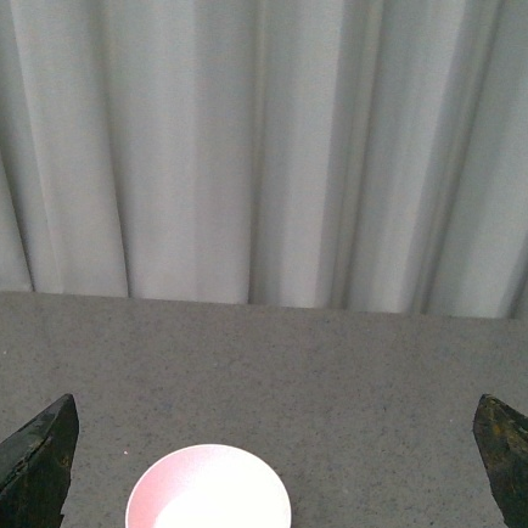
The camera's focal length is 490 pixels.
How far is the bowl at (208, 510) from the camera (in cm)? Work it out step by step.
Actual span ≈ 12.4 cm
Edge pixels: (127, 514), (290, 514)
Span in pixels = 290 − 127 = 163 px
Depth = focal length × actual span / span in pixels = 490 × 12.4 / 163 = 37.3 cm
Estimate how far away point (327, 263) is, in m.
0.665
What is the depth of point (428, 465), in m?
0.450
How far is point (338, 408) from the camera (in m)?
0.516
